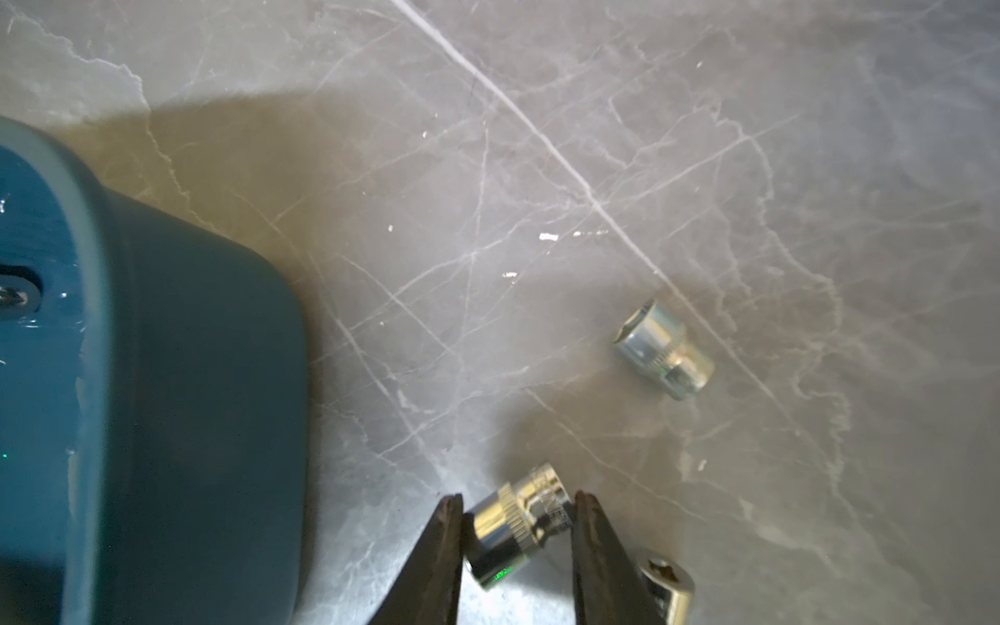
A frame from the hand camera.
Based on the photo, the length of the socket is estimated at 2.9 cm.
